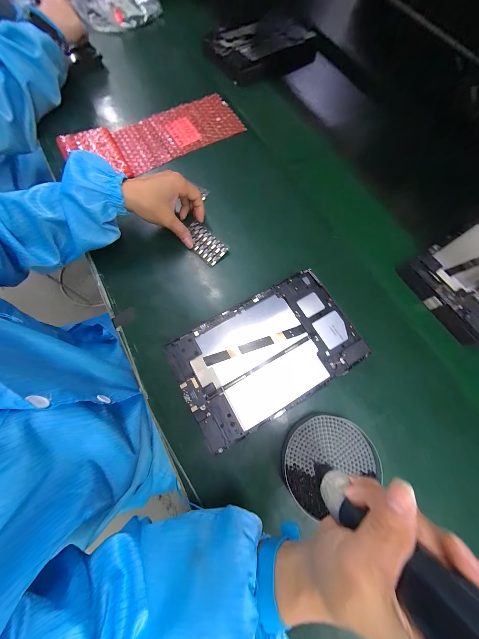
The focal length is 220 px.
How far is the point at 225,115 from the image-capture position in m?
0.443

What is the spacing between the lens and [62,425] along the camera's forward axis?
228 mm

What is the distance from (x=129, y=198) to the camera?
0.286 meters

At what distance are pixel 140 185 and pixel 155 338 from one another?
0.677 ft

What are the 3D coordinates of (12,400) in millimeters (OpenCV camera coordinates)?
(-192, 68, 184)

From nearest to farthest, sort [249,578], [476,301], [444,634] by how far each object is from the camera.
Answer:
1. [444,634]
2. [249,578]
3. [476,301]

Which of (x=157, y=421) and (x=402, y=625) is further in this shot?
(x=157, y=421)

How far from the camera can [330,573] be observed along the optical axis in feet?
0.451

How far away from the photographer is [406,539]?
12.5 centimetres

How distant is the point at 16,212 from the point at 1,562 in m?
0.356

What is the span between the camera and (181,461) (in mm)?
282

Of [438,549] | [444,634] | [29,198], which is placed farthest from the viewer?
[29,198]

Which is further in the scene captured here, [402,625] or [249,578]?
[249,578]

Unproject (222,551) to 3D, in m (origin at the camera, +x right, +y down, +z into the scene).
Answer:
(-0.015, 0.195, 0.182)

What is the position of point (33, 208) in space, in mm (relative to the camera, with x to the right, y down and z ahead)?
(-262, -141, 275)

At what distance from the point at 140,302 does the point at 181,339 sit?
0.104 meters

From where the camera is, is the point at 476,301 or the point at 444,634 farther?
the point at 476,301

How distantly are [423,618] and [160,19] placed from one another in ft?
3.542

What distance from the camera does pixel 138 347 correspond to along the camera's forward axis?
0.316 metres

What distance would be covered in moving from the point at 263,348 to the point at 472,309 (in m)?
0.315

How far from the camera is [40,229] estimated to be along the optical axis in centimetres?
29.0

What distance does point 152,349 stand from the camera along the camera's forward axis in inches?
12.47

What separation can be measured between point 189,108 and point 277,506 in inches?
27.80
